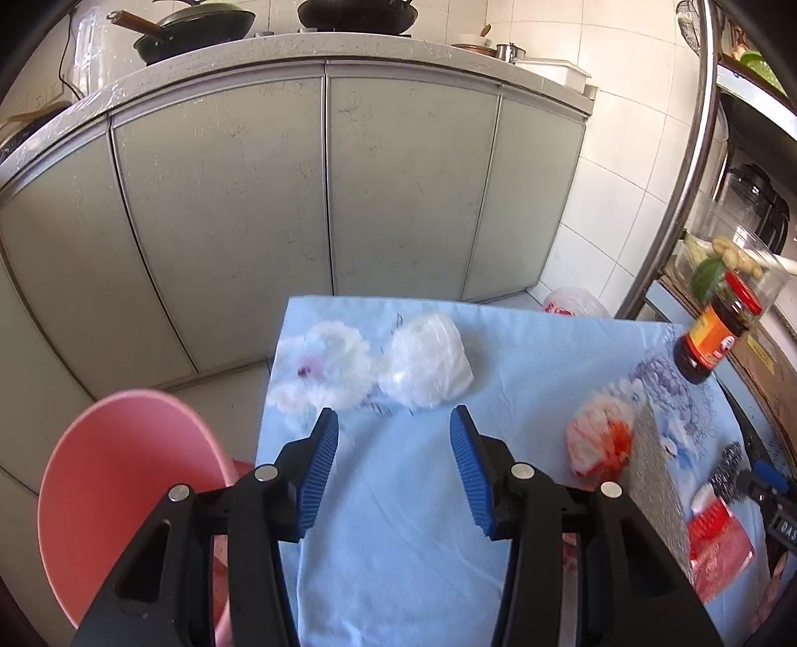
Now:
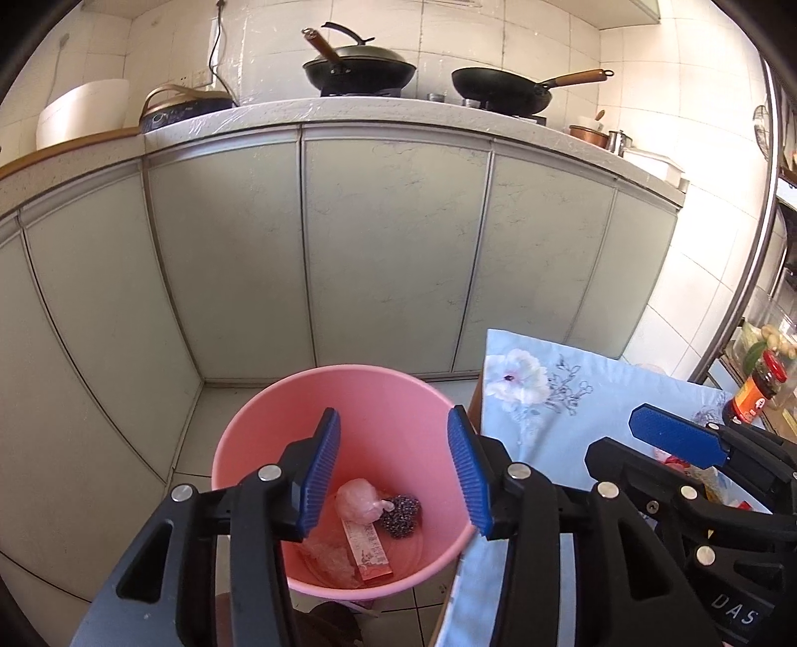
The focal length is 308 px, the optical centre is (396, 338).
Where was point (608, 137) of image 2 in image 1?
[496, 51]
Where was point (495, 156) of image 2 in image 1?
[331, 80]
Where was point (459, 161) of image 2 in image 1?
[284, 95]
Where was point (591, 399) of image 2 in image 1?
hidden
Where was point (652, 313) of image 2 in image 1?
[568, 232]
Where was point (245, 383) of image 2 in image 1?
hidden
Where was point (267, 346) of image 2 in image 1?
[140, 353]
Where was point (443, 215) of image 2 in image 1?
[275, 162]
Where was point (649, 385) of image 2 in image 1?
[558, 335]
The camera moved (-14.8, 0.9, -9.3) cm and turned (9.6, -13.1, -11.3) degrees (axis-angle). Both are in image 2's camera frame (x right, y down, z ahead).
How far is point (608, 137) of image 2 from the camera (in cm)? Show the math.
Same point in image 1: (496, 51)
Lens distortion: too large to triangulate
Depth by eye ≈ 78.8 cm
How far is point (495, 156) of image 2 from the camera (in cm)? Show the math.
Same point in image 1: (331, 80)
Lens distortion: too large to triangulate
Depth by eye ≈ 55.6 cm
